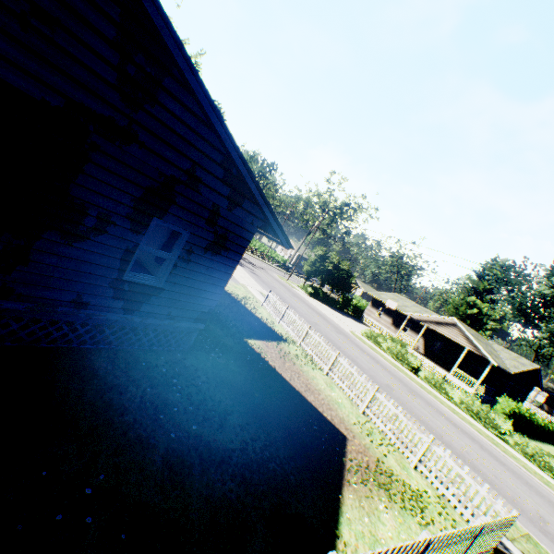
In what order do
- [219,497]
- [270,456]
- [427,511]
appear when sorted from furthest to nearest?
[427,511], [270,456], [219,497]

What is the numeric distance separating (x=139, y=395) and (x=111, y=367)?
3.38 ft

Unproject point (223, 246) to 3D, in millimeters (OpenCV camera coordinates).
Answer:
(-1504, -875, 8286)

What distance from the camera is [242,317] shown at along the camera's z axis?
617 inches

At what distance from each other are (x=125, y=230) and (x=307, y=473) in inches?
268

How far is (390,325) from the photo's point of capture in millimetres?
44889

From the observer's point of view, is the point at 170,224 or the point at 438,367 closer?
the point at 170,224

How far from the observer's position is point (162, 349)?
8.57 m

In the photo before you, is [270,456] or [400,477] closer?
[270,456]

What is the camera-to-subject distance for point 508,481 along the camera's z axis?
13977mm

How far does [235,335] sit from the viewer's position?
41.7 feet

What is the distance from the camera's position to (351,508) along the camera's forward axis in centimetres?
673

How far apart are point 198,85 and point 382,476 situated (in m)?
10.7

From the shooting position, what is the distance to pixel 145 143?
224 inches

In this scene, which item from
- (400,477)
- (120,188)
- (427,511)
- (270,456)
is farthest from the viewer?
(400,477)

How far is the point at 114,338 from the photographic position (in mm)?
7845

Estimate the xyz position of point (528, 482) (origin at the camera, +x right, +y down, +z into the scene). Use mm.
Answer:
(12913, 10549, 15545)

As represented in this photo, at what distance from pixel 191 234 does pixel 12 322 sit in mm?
3948

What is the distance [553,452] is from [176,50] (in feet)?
135

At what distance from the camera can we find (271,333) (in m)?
15.7

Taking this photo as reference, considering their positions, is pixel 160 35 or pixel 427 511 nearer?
pixel 160 35

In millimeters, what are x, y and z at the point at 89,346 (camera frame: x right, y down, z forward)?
(-4454, 1646, 6941)

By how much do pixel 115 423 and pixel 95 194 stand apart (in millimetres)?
4281
